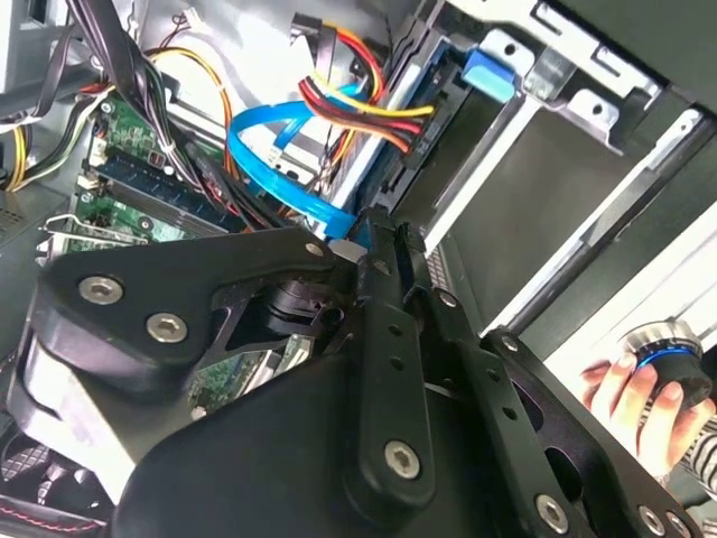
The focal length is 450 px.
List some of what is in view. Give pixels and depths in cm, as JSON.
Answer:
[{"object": "round knob", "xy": [669, 349], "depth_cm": 37.5}, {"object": "motherboard", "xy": [130, 131], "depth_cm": 29.4}]

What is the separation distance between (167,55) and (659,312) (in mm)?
430

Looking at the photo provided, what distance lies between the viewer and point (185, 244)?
0.088 m

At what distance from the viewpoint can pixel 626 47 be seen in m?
0.120

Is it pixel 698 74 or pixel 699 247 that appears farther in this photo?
pixel 699 247

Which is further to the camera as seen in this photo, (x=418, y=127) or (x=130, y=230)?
(x=130, y=230)

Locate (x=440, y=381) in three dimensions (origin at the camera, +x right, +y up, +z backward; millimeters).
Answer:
(20, -27, -104)

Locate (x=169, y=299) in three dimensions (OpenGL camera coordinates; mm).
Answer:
(-31, -6, -74)

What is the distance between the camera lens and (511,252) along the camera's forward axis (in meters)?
0.232

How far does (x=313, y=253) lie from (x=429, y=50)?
0.291 ft

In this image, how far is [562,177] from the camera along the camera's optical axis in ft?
0.699

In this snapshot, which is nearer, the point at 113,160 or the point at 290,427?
the point at 290,427

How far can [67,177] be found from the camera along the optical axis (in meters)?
0.322

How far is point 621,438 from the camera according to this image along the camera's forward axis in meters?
0.376

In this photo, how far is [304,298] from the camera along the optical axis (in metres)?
0.109

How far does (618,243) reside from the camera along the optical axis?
151 mm

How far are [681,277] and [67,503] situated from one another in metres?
0.494

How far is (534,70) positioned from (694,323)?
1.187ft
